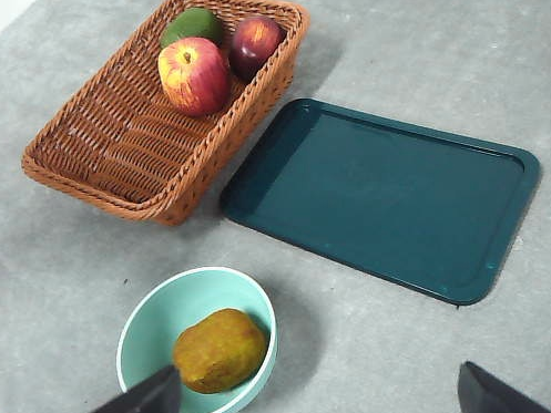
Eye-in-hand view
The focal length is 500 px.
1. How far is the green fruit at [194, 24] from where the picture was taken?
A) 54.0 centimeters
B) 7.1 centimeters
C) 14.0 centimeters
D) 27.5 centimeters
A
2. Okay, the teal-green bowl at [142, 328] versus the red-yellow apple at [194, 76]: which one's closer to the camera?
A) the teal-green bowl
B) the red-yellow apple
A
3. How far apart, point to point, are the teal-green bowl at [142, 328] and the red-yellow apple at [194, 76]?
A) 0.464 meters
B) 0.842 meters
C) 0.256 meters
C
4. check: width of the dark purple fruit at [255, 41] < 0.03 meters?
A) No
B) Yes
A
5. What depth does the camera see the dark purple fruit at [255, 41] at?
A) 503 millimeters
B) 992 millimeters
A
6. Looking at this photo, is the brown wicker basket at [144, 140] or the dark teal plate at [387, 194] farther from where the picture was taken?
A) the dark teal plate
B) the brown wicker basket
B
